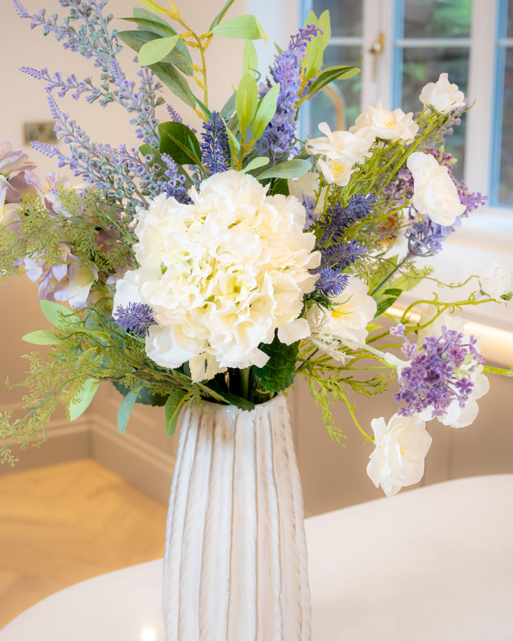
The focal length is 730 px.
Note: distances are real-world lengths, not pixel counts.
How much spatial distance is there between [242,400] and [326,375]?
0.99 meters

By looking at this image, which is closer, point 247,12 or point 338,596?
point 338,596

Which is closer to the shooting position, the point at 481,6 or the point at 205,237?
the point at 205,237

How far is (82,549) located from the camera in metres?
2.14

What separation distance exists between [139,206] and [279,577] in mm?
316

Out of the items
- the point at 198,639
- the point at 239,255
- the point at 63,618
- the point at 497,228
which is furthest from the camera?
the point at 497,228

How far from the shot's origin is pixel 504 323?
1289 mm

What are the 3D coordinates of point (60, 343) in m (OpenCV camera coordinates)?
(-0.16, 0.02, 0.60)

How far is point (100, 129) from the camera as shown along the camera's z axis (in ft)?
8.61

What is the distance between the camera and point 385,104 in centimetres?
259

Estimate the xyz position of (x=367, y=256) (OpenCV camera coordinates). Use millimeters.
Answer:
(91, -52, 599)

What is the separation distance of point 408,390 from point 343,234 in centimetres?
13

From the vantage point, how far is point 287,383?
544 millimetres

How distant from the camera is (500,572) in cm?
84

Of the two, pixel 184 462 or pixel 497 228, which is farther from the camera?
pixel 497 228

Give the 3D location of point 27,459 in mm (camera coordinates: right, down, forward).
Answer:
(-780, 474, 2502)

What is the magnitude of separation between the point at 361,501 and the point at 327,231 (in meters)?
1.24

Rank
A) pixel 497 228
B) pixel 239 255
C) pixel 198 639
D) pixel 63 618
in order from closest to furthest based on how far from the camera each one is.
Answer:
1. pixel 239 255
2. pixel 198 639
3. pixel 63 618
4. pixel 497 228

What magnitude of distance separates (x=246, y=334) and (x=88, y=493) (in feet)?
6.96

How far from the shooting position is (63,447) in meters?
2.58

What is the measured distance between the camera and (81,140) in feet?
1.69

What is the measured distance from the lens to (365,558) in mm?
880

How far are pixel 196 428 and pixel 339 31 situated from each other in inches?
120
